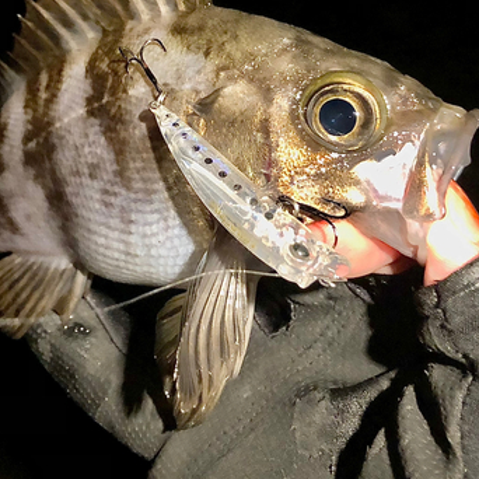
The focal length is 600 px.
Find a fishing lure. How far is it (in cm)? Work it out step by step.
Location: (241, 199)
Edges: (121, 48), (322, 283)
Apparent size = √((322 - 121)² + (283 - 48)²) = 309 px
Actual size ≈ 6.8 cm
Depth = focal length × actual size / apparent size = 600 × 6.8 / 309 = 13.2 cm
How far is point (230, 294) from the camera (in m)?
0.151
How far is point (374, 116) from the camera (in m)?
0.129
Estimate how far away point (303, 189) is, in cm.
13.4
